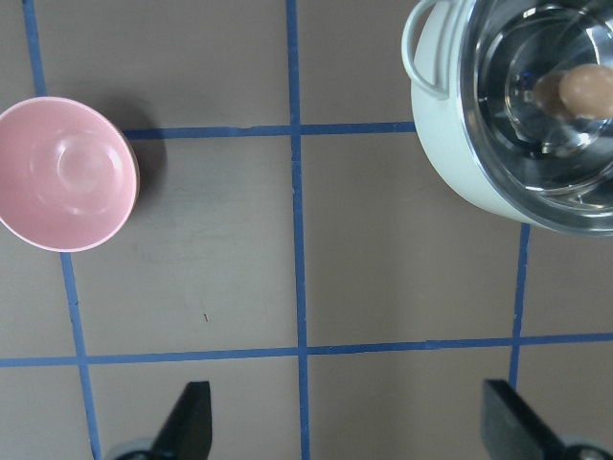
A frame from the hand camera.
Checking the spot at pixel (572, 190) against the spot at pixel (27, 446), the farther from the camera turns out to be the spot at pixel (27, 446).
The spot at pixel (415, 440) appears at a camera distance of 51.7 centimeters.
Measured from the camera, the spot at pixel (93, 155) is 42.4 centimeters away.
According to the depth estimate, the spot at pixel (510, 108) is 40.2 centimeters from the camera.
